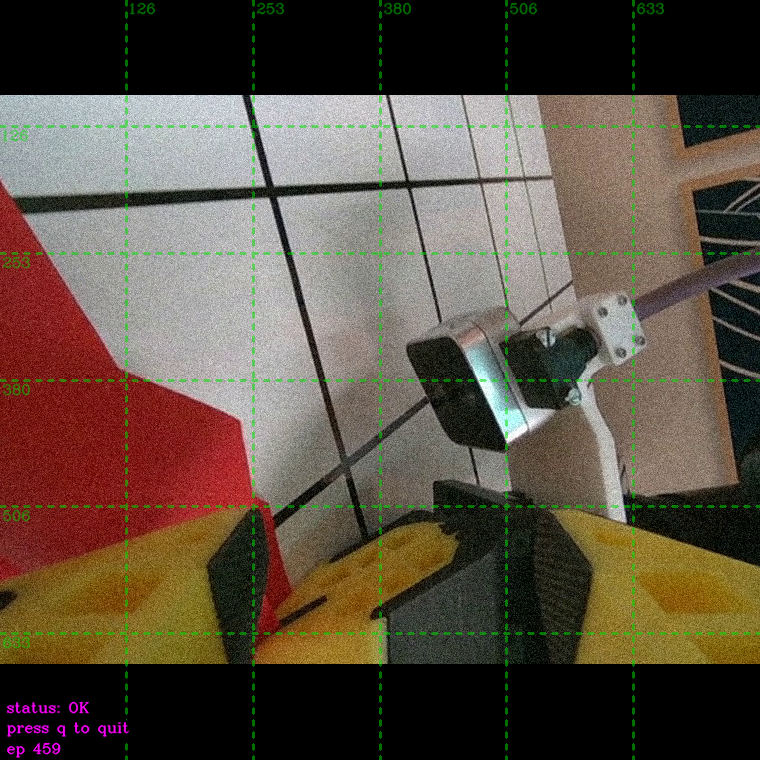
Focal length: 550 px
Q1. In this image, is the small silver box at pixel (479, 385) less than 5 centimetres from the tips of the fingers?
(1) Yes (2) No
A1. 2

